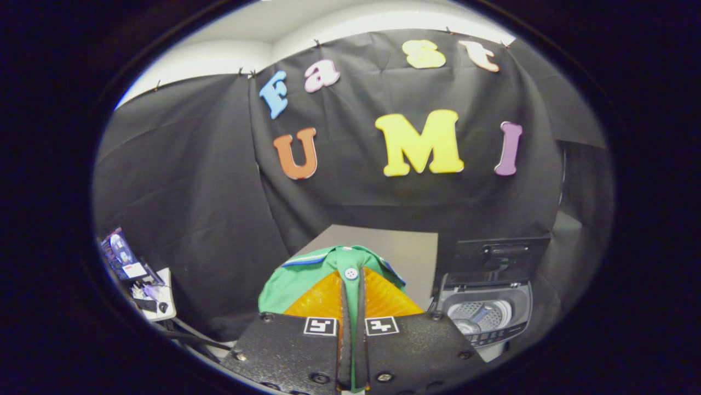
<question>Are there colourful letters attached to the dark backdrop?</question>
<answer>Yes, several colourful letters are attached to it.</answer>
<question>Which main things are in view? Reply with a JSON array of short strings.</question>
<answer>["black curtain", "colourful letters", "green garment", "gripper with orange fingers", "black-and-white markers", "grey tabletop", "washing machine", "small white table"]</answer>
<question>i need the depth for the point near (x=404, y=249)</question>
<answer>It's roughly 18.1 inches from the lens.</answer>
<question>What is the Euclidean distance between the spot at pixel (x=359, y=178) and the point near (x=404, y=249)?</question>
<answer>The distance is about 19.7 inches.</answer>
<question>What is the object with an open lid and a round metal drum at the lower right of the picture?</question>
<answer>A top-loading washing machine</answer>
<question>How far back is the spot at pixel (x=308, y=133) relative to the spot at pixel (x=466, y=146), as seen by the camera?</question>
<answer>Depth difference is 9.0 inches.</answer>
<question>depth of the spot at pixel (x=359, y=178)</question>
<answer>The depth is 33.8 inches.</answer>
